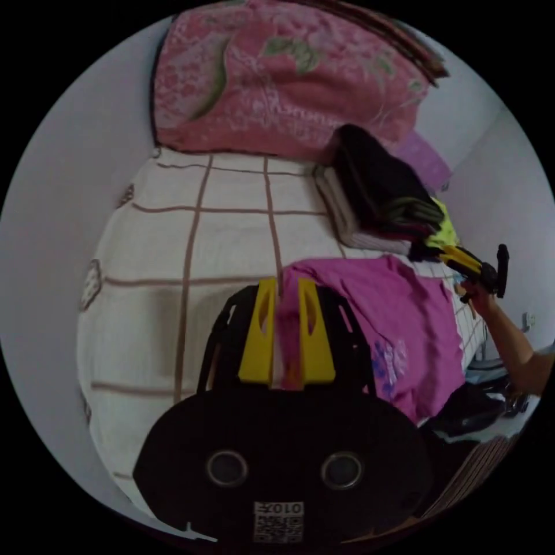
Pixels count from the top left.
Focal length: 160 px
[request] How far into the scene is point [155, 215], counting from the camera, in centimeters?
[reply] Approximately 29.9 cm
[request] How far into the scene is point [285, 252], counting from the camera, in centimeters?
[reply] Approximately 35.5 cm
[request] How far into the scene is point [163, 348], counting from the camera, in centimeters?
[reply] Approximately 21.6 cm
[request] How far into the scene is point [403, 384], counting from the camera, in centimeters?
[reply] Approximately 29.5 cm
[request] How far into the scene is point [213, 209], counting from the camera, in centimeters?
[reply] Approximately 35.4 cm
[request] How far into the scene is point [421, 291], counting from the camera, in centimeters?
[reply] Approximately 41.4 cm
